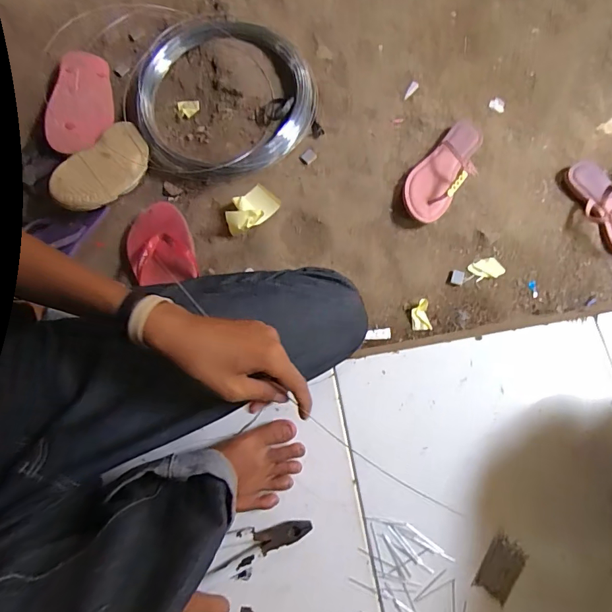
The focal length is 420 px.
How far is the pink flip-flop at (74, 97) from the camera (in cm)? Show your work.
Edge pixels: (78, 51), (78, 151)
Real span ≈ 19.7 cm
Span in pixels = 151 − 51 = 100 px
Depth = focal length × real span / span in pixels = 420 × 19.7 / 100 = 82.7 cm
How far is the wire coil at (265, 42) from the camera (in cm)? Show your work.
Edge pixels: (132, 100), (317, 99)
Real span ≈ 35.8 cm
Span in pixels = √((317 − 132)² + (100 − 99)²) = 185 px
Depth = focal length × real span / span in pixels = 420 × 35.8 / 185 = 81.3 cm
